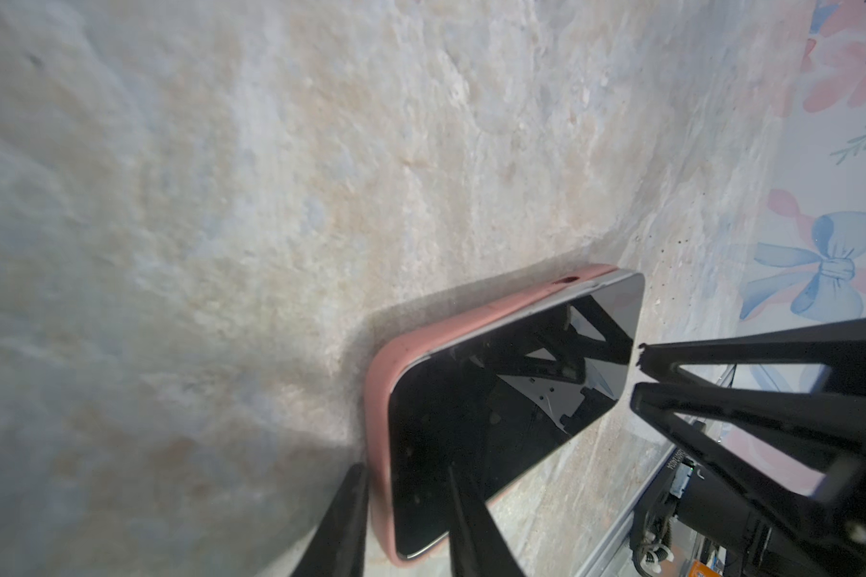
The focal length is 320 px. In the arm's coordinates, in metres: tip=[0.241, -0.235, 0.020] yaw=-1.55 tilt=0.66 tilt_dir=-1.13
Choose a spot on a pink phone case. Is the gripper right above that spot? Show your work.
Pink phone case: at (378, 399)
Where the gripper would land: (404, 482)
Offset right in the picture ≈ -0.008 m
Offset up in the picture ≈ 0.027 m
Picture right, in the arm's axes = (cos(yaw), sin(yaw)) = (cos(-1.55), sin(-1.55)) = (0.021, -1.000)
Picture up, in the arm's axes = (-sin(yaw), cos(yaw)) = (1.000, 0.021)
Move = offset right × picture right + offset up × picture up = -0.008 × (0.021, -1.000) + 0.027 × (1.000, 0.021) = (0.027, 0.009) m
New position = tip + move = (0.241, -0.235) + (0.027, 0.009) = (0.268, -0.226) m
Distance to move = √(0.027² + 0.009²) = 0.028 m
Lined up (within 0.02 m)? 0.028 ≥ 0.02, so no
